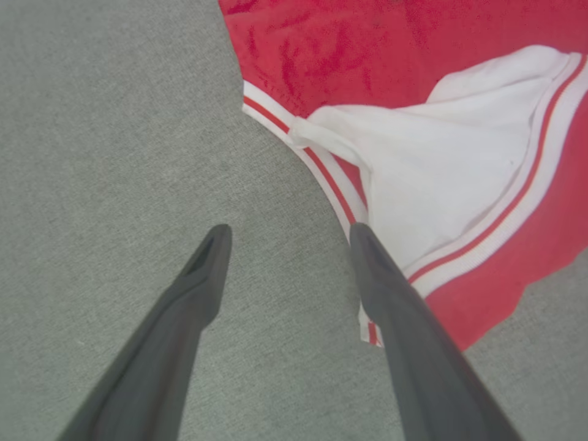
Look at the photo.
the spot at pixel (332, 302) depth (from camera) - 174 mm.
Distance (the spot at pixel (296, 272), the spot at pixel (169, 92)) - 139 mm.
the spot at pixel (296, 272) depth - 176 mm.
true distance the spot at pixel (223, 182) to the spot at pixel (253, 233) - 36 mm.
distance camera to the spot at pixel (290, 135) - 171 mm.
